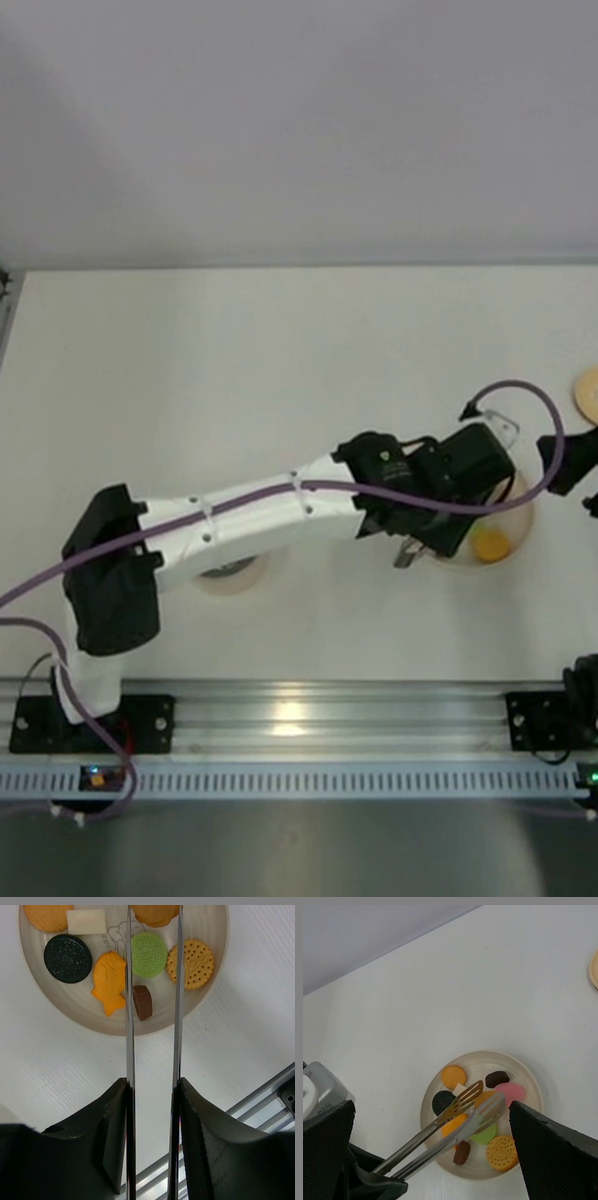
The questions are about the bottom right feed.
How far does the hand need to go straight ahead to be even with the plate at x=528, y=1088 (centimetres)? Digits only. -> 13.9
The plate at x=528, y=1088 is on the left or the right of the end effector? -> right
